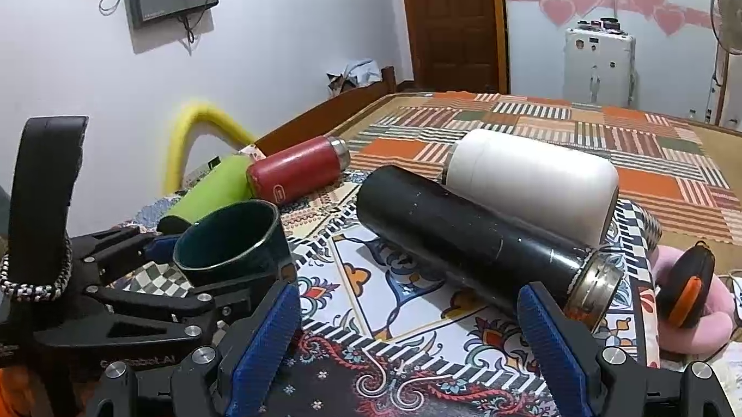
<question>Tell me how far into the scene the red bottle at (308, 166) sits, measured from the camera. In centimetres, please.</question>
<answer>~31.2 centimetres</answer>
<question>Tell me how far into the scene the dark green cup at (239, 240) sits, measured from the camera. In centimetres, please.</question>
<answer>~17.5 centimetres</answer>
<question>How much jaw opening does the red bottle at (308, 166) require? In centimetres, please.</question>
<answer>~4.8 centimetres</answer>
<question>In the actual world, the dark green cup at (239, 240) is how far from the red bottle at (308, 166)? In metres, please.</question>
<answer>~0.148 metres</answer>
